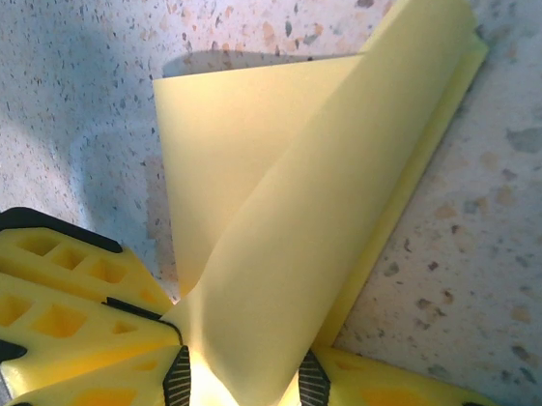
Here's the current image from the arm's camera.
side offset from the fingertips to the bright-yellow paper sheet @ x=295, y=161:
0.01 meters right
the bright-yellow paper sheet distance from viewpoint:
0.07 meters
Hand cam up/down from the gripper axis for the bright-yellow paper sheet:
up
